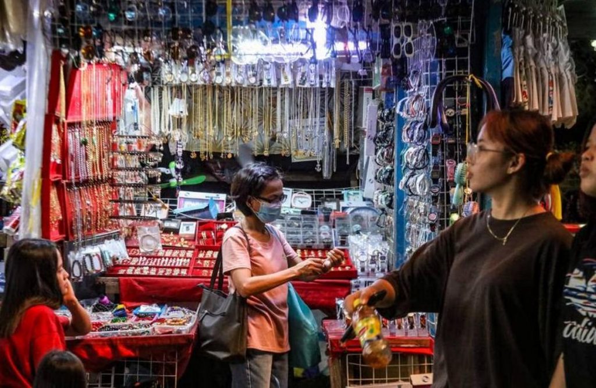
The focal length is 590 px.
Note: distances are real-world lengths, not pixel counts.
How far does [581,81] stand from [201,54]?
9.84 feet

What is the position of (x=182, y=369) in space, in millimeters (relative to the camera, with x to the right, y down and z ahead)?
(-667, 1012, 3416)

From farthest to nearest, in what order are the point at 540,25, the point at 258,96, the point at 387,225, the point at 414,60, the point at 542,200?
the point at 258,96 → the point at 387,225 → the point at 414,60 → the point at 540,25 → the point at 542,200

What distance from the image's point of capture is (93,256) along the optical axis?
3.87 metres

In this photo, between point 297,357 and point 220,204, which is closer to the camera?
point 297,357

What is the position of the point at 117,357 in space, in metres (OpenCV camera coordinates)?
(-1.01, 0.92, 3.32)

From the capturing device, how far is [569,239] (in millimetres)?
1663

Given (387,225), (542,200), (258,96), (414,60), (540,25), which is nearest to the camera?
(542,200)

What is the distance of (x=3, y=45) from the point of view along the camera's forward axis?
3.30 metres

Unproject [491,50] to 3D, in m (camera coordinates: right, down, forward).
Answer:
(1.07, -0.79, 3.27)

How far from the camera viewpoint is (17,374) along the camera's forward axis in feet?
7.32

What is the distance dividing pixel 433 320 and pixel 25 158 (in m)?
2.48

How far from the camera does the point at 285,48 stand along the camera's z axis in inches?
157

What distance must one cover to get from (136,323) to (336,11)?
2181mm

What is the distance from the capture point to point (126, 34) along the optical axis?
3518 millimetres

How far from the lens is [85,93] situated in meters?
3.90

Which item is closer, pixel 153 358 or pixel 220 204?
pixel 153 358

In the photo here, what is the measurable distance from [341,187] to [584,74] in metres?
2.60

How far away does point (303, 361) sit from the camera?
3092mm

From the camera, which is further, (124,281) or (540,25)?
(124,281)

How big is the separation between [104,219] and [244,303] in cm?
177

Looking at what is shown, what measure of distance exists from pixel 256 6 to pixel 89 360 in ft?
7.13

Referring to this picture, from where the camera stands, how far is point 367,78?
19.7ft
